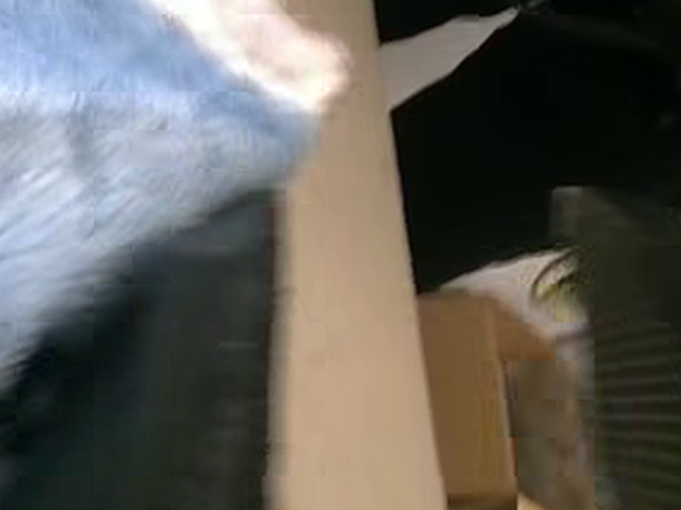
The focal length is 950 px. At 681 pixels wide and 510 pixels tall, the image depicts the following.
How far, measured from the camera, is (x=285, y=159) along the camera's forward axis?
9.1cm

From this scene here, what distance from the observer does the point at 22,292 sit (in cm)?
7.2

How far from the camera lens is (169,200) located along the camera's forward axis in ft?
0.265

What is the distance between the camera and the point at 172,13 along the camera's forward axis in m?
0.086

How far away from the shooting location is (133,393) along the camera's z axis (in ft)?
0.210

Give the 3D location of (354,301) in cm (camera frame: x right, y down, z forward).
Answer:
(0.3, 1.0, 21.9)

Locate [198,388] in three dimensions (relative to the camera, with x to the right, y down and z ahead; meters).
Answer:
(-0.010, 0.009, 0.065)

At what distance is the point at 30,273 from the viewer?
7.3cm

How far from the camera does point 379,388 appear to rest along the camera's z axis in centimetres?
21.5

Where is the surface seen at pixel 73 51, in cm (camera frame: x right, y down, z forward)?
(-2.3, -1.7, 7.9)

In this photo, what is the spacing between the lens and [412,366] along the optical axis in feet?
0.755

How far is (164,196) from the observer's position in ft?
0.264
